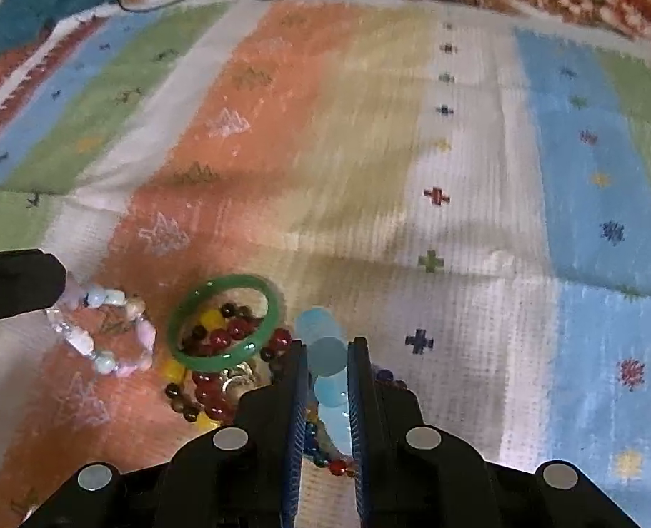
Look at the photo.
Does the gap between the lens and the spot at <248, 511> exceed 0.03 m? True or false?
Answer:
True
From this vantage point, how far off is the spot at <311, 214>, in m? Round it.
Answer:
Around 0.31 m
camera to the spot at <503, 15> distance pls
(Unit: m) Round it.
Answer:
Around 0.49 m
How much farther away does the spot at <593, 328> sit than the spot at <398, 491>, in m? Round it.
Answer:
Around 0.17 m
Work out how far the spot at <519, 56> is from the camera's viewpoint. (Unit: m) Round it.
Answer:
Around 0.42 m
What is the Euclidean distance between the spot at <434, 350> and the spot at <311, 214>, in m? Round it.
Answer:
Around 0.13 m
